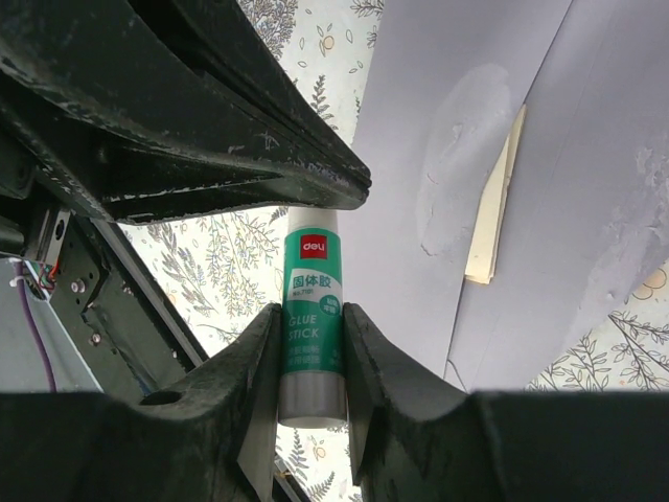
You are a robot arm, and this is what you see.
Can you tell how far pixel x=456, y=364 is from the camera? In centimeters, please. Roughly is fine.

Close to 26 centimeters.

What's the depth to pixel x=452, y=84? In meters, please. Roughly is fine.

I'd say 0.24 meters.

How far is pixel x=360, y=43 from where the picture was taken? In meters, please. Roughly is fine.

About 0.26 meters.

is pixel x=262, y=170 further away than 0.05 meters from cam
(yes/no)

Yes.

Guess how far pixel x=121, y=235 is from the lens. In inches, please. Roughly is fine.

The camera is 16 inches from pixel x=121, y=235.

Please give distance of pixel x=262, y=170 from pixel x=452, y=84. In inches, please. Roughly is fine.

Looks like 6 inches.

